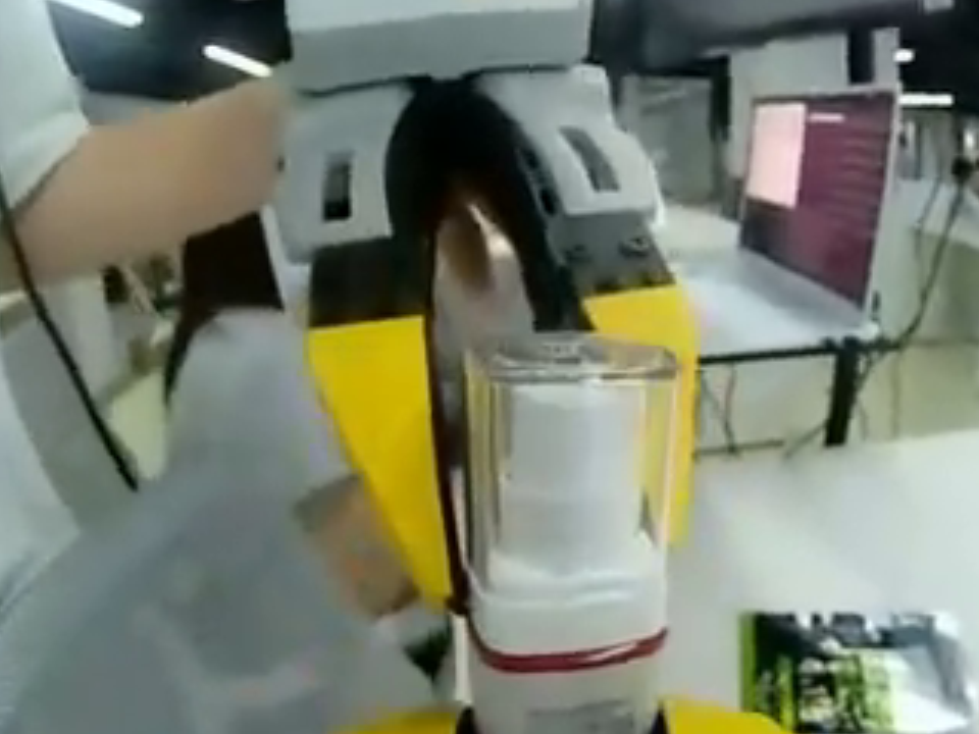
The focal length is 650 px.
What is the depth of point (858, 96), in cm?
55.5
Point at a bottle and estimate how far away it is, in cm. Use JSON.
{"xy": [567, 405], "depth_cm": 8.0}
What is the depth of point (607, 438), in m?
0.081
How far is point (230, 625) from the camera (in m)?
0.232
